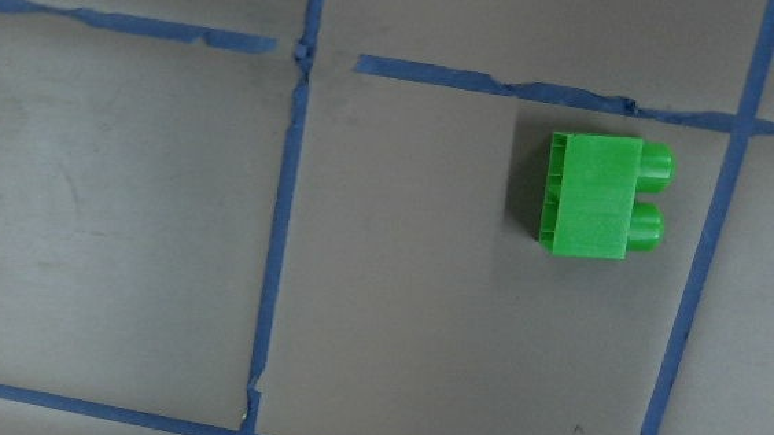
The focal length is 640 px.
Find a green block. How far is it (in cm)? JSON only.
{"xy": [592, 214], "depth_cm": 32.4}
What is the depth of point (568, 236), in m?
0.33
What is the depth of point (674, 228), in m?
0.35
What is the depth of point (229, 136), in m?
0.36
